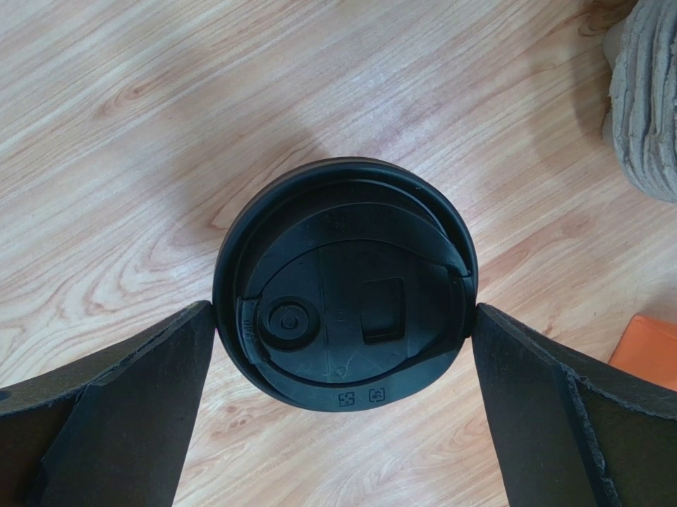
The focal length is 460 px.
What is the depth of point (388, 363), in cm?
14.2
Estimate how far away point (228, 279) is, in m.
0.138
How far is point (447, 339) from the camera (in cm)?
14.3
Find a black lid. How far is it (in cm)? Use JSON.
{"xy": [346, 275], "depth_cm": 13.1}
